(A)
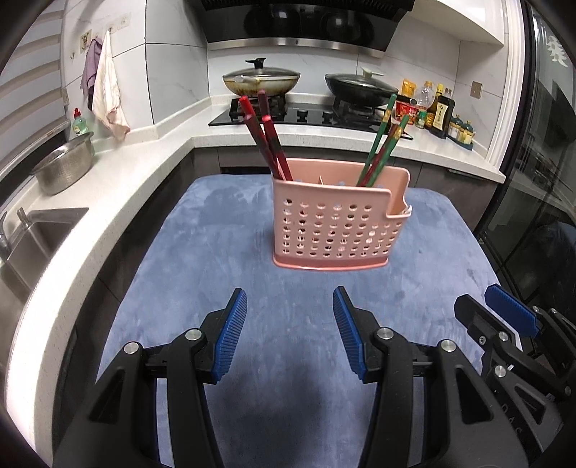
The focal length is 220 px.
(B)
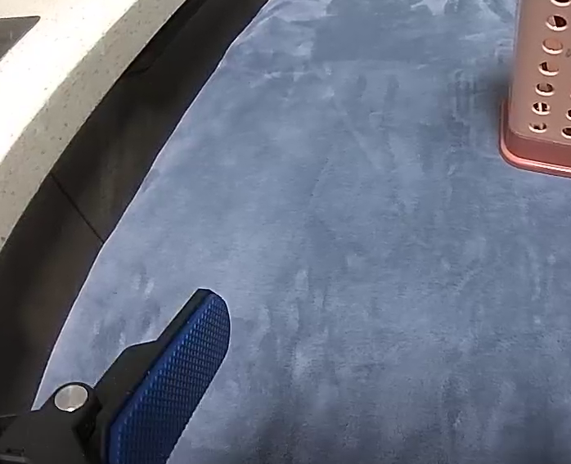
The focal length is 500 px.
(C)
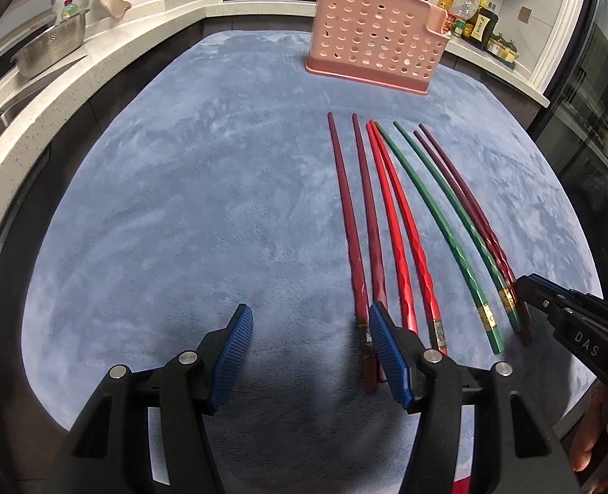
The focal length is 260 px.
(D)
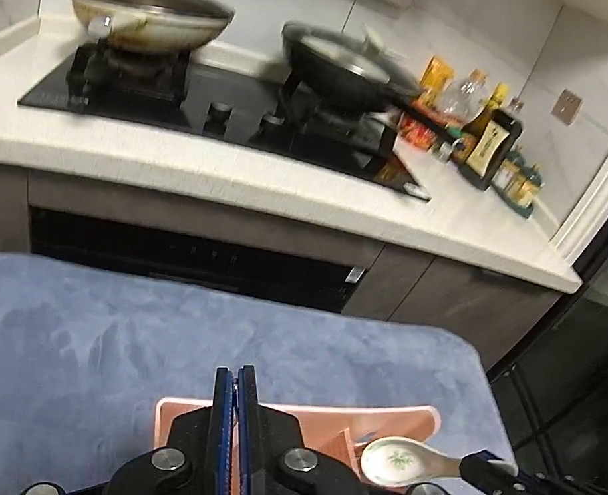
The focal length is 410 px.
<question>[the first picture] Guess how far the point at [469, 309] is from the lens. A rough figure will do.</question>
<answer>The point at [469, 309] sits about 0.10 metres away.</answer>
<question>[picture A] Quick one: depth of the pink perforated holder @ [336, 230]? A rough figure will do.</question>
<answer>Somewhere near 0.27 metres.</answer>
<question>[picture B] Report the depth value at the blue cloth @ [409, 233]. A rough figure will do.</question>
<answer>That's 0.27 metres.</answer>
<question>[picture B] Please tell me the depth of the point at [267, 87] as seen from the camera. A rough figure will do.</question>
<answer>Roughly 0.36 metres.</answer>
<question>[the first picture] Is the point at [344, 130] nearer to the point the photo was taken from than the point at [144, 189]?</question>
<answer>No.</answer>
